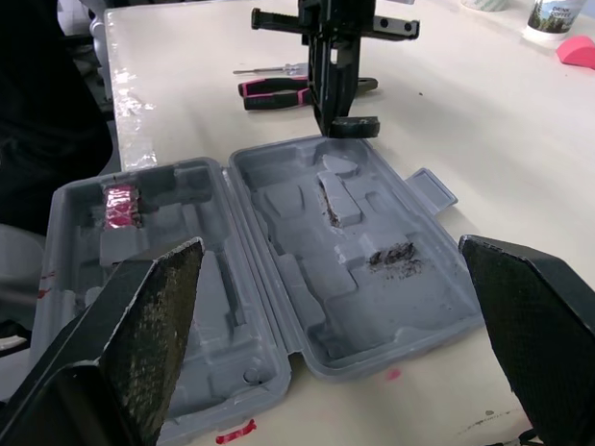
> distance from pixel x=415, y=173 to pixel x=443, y=408?
A. 48 centimeters B. 28 centimeters C. 10 centimeters D. 16 centimeters
D
> distance from pixel x=130, y=98 to pixel x=538, y=412?
A. 65 centimeters B. 46 centimeters
B
> distance from pixel x=229, y=400 to pixel x=369, y=312?
A. 5 centimeters B. 9 centimeters C. 2 centimeters
B
> Is pixel x=369, y=312 farther from the camera than pixel x=229, y=400, or is it the other way around?
A. pixel x=369, y=312 B. pixel x=229, y=400
A
> Pixel x=415, y=173 — depth?
A. 18 centimeters B. 29 centimeters
B
> Camera distance of pixel x=178, y=261?
A. 3 centimeters B. 5 centimeters C. 8 centimeters
C
> Can you tell me whether pixel x=538, y=412 or pixel x=130, y=98 is closer to the camera?
A. pixel x=130, y=98 B. pixel x=538, y=412
B
